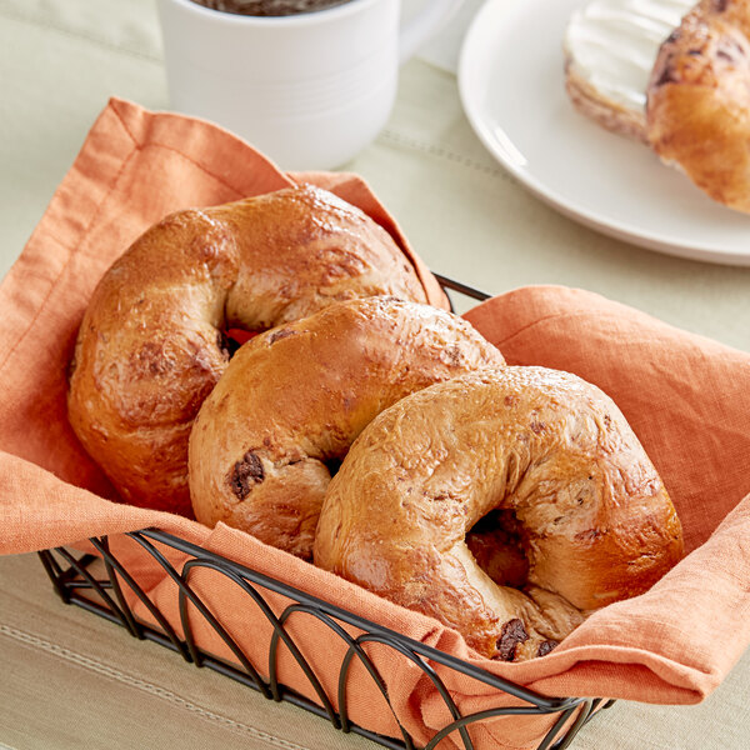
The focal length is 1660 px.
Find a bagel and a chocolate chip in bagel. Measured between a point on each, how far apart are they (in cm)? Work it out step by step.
Bagel: at (514, 478), depth ~ 48.2 cm
Chocolate chip in bagel: at (246, 474), depth ~ 49.1 cm
Difference in the image plane ~ 7.8 cm
Depth difference = 49.1 - 48.2 = 0.9 cm
Distance = sqrt(difference in the image plane**2 + depth difference**2) = sqrt(7.8**2 + 0.9**2) = 7.9 cm
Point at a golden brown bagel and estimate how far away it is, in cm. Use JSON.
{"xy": [193, 314], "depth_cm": 53.4}
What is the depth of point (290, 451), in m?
0.49
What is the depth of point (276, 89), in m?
0.69
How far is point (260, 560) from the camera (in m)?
0.47
